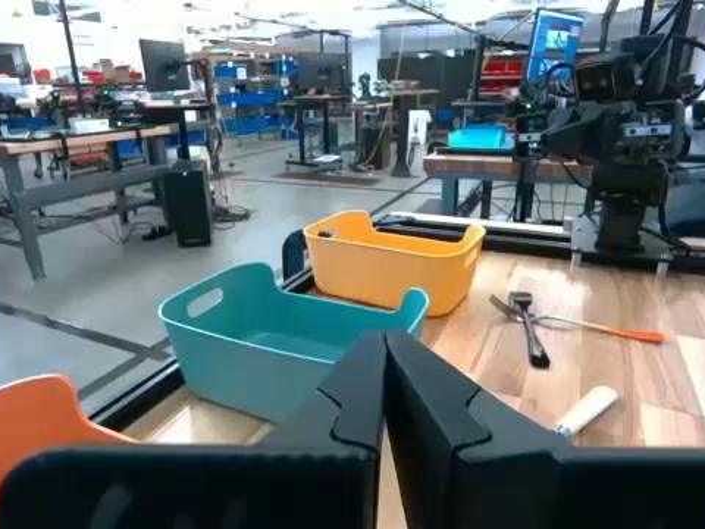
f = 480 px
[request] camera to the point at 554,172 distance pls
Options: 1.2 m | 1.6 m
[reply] 1.6 m
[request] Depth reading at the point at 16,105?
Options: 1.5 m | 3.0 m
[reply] 3.0 m
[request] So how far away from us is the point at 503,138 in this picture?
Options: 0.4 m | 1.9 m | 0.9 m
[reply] 1.9 m
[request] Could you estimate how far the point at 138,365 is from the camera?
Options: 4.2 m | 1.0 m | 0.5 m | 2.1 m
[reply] 2.1 m
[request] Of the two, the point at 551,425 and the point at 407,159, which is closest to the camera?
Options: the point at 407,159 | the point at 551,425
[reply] the point at 551,425
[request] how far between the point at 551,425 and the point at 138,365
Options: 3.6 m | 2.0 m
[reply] 2.0 m
